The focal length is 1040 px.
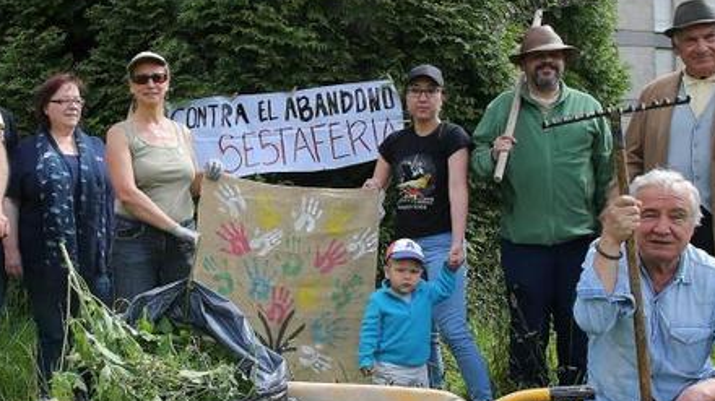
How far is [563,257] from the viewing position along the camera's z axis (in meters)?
5.14

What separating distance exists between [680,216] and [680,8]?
4.55 feet

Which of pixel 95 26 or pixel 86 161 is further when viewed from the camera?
pixel 95 26

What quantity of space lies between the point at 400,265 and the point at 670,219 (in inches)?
60.9

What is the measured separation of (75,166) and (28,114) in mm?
2246

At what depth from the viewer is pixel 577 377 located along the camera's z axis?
16.8 ft

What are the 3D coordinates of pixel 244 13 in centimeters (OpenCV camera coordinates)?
(-70, -115, 646)

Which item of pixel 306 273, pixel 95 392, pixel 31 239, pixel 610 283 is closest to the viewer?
pixel 95 392

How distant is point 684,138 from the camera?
4793 millimetres

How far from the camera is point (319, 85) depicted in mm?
6616

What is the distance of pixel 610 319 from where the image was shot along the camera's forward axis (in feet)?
12.4

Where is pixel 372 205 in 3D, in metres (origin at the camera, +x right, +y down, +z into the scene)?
(0.08, 0.03, 5.95)

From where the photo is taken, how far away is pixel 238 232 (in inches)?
236

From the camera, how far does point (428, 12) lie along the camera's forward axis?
685cm

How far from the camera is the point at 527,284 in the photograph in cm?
516

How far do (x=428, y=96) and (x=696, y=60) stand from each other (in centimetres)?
128

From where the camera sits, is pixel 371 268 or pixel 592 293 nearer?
pixel 592 293

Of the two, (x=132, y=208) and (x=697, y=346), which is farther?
(x=132, y=208)

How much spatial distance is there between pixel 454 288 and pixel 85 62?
10.3 ft

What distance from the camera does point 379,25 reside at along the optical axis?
6781 millimetres

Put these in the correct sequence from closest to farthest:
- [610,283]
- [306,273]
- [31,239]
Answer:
[610,283], [31,239], [306,273]

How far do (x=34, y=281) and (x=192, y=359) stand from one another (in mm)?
1948

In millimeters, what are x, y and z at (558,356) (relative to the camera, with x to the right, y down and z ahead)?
(988, 777, 5278)
